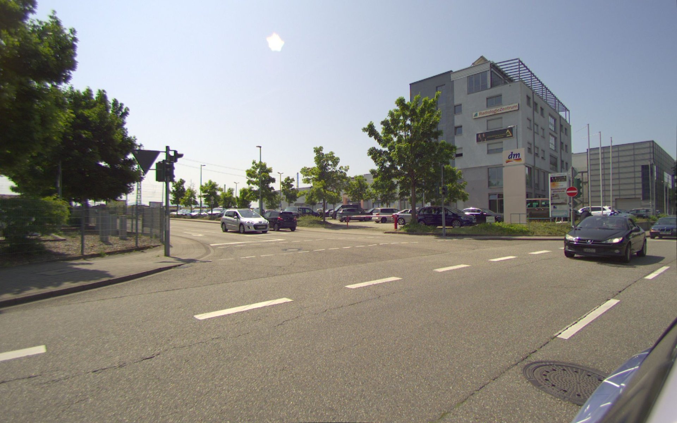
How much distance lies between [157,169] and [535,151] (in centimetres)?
4612

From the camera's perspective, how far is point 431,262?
965 cm

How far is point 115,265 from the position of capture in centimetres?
838

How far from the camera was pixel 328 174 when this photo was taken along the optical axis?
30.6 meters

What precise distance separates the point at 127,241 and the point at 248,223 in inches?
336

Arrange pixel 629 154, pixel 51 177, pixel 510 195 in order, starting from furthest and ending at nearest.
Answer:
pixel 629 154, pixel 510 195, pixel 51 177

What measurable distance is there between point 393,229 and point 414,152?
5580mm

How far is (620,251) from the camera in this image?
10309 mm

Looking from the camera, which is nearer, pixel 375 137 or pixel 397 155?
pixel 397 155

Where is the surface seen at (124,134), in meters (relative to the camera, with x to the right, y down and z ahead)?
(-12.86, -4.31, 21.46)

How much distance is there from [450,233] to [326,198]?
38.2 ft

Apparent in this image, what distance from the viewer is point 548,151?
161ft

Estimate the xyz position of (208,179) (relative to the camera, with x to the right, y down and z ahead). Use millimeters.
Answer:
(-16800, -3608, 46986)

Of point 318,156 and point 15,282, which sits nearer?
point 15,282

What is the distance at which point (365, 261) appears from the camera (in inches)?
396

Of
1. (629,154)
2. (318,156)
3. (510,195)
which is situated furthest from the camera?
(629,154)

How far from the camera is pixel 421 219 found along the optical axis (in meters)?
25.5

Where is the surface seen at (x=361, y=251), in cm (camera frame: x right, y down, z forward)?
(97, 146, 1214)

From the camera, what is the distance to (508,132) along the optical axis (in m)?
42.5

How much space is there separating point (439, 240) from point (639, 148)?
77045 mm

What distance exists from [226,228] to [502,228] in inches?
694

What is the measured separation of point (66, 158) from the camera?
18479mm

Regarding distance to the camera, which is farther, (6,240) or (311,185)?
(311,185)
